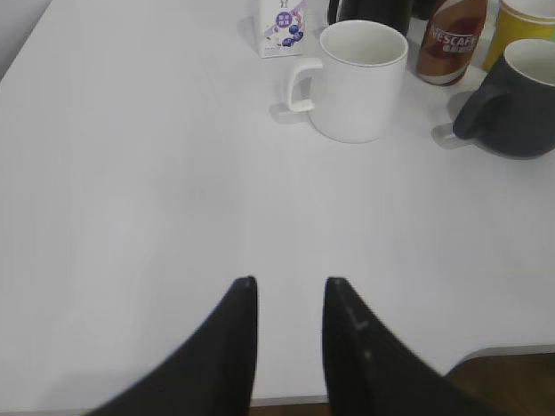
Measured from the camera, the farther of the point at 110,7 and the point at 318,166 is the point at 110,7.
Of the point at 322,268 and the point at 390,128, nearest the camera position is the point at 322,268.
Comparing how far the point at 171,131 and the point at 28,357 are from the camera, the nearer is the point at 28,357.
